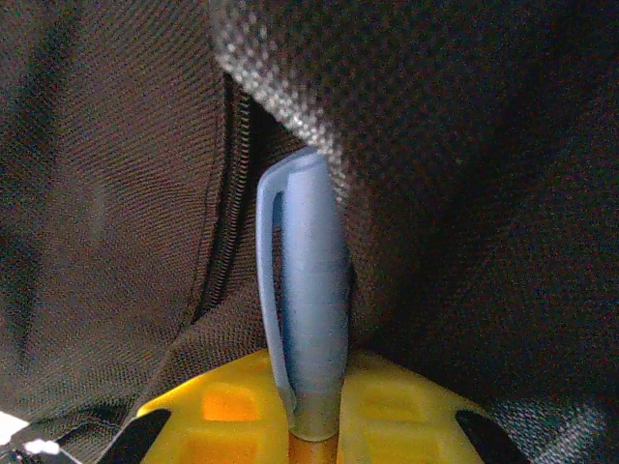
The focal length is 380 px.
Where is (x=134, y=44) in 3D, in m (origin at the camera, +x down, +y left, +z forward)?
(-0.048, 0.044, 0.096)

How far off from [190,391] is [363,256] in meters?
0.040

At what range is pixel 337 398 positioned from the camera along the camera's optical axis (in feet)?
0.255

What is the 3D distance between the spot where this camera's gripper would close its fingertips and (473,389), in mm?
41

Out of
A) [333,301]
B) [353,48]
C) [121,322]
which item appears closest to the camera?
[353,48]

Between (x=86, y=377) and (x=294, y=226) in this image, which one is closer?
(x=294, y=226)

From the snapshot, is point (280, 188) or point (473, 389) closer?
point (280, 188)

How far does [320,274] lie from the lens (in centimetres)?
6.8

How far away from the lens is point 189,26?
3.50 inches

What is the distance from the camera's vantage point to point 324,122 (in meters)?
0.054

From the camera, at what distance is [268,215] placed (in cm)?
6.4

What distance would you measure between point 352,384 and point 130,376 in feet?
0.297

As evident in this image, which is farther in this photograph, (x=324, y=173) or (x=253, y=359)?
(x=253, y=359)

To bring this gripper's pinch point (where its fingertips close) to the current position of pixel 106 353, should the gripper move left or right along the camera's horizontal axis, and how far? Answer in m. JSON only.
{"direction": "left", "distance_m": 0.071}

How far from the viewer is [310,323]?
0.234 feet

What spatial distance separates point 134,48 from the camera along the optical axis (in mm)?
97

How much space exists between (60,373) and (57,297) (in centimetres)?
2.8

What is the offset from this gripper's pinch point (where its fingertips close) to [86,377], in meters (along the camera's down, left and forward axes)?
(0.019, 0.081, 0.041)

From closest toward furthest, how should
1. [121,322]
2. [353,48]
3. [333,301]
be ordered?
[353,48] < [333,301] < [121,322]

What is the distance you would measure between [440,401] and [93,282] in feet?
0.386

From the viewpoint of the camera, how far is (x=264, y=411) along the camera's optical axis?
0.213 ft

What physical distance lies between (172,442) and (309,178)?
0.151ft

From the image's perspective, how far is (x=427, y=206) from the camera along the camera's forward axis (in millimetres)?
64

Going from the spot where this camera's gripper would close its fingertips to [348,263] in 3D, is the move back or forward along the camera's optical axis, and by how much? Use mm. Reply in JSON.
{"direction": "back", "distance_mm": 24}

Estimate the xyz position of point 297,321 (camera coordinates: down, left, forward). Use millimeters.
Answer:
(17, 2, 72)

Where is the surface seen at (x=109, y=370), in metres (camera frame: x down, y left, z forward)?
(0.048, 0.069, 0.131)
